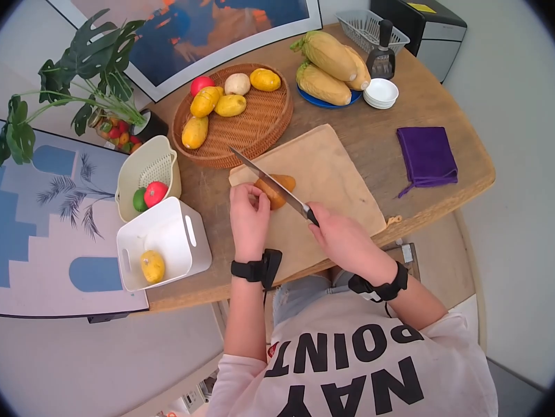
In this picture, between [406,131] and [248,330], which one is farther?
[406,131]

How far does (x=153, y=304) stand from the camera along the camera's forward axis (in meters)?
0.481

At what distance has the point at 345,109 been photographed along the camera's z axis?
48.9 cm

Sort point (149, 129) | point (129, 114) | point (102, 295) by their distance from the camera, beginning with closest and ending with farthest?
point (102, 295) → point (129, 114) → point (149, 129)

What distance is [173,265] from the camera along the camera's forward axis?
0.469 m

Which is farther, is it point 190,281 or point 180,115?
point 180,115

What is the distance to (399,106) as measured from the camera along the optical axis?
46.0 cm

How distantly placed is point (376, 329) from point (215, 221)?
0.406 meters

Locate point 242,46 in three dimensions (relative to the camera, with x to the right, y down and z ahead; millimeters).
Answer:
(-122, -574, 591)

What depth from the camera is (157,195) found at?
480 millimetres

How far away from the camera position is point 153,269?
440 millimetres

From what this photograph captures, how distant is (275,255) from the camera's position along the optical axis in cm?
38.3

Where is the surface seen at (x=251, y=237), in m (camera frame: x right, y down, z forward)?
(-0.040, 0.046, 0.333)

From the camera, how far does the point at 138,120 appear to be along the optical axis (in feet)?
1.650

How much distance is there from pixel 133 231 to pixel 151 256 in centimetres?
9.9

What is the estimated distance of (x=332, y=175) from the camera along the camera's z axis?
43.3 centimetres

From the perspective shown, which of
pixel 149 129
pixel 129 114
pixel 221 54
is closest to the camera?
pixel 129 114

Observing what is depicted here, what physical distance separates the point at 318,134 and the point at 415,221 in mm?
294

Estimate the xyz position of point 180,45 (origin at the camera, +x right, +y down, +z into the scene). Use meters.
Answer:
(-0.320, -0.541, 0.500)

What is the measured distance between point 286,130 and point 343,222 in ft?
1.000

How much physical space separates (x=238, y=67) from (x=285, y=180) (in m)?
0.424

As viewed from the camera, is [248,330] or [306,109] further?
[306,109]

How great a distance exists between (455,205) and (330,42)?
470 millimetres
